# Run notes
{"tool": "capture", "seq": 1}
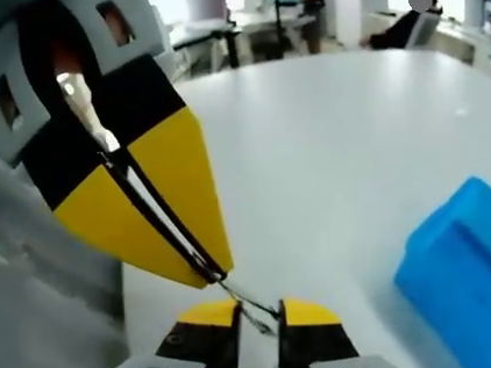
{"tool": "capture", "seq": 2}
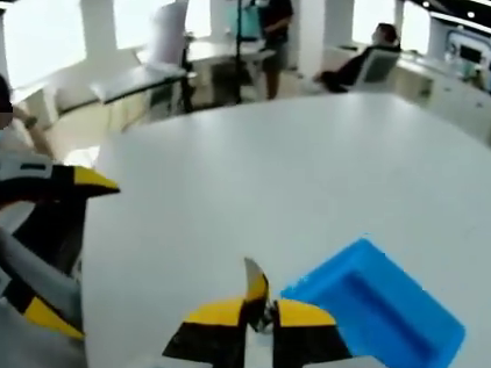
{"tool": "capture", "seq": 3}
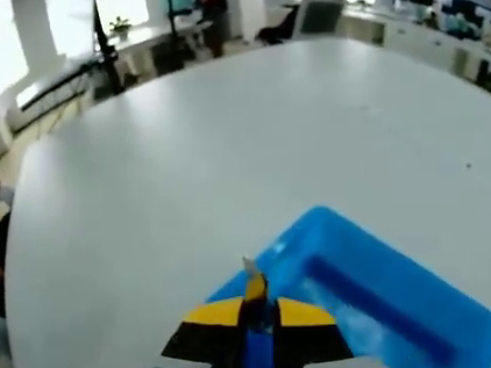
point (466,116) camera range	13.5 inches.
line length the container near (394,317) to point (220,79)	21.0 inches.
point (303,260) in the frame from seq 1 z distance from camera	7.7 inches.
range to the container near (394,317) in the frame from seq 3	5.4 inches.
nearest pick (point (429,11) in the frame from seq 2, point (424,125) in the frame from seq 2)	Point (424,125) in the frame from seq 2.
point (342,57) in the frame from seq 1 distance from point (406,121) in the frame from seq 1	15.7 inches.
